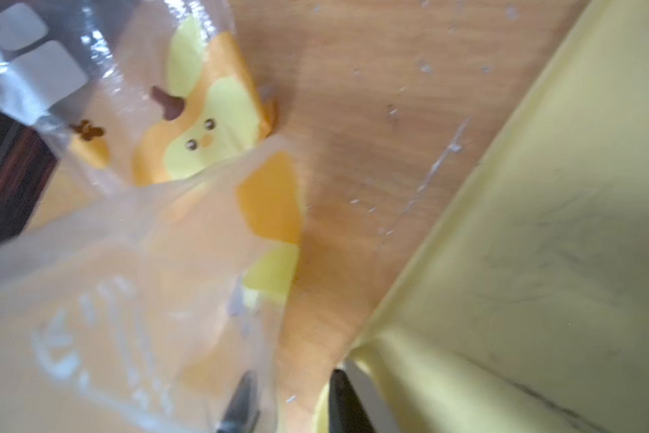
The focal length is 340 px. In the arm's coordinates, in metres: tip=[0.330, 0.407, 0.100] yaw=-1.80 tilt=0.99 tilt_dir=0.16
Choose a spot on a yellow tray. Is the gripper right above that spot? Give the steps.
Yellow tray: at (543, 294)
Spot straight below the gripper: (378, 376)
Error right in the picture ≈ 0.074 m
Error up in the picture ≈ 0.032 m
Picture right, in the arm's axes = (cos(yaw), sin(yaw)) = (cos(-1.80), sin(-1.80)) = (-0.227, -0.974)
Picture up, in the arm's axes = (-sin(yaw), cos(yaw)) = (0.974, -0.227)
Move = error right × picture right + error up × picture up = 0.074 × (-0.227, -0.974) + 0.032 × (0.974, -0.227) = (0.014, -0.079) m
Goal = tip + move = (0.330, 0.407) + (0.014, -0.079) = (0.344, 0.328) m
Length of the move = √(0.014² + (-0.079)²) = 0.080 m
Lined up (within 0.02 m)? 0.080 ≥ 0.02, so no
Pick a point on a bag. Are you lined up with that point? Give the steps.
Bag: at (62, 4)
Spot straight below the gripper: (378, 376)
Error right in the picture ≈ -0.138 m
Error up in the picture ≈ 0.191 m
Picture right, in the arm's axes = (cos(yaw), sin(yaw)) = (cos(-1.80), sin(-1.80)) = (-0.227, -0.974)
Picture up, in the arm's axes = (-sin(yaw), cos(yaw)) = (0.974, -0.227)
Move = error right × picture right + error up × picture up = -0.138 × (-0.227, -0.974) + 0.191 × (0.974, -0.227) = (0.217, 0.091) m
Goal = tip + move = (0.330, 0.407) + (0.217, 0.091) = (0.547, 0.498) m
Length of the move = √(0.217² + 0.091²) = 0.235 m
Lined up (within 0.02 m)? 0.235 ≥ 0.02, so no
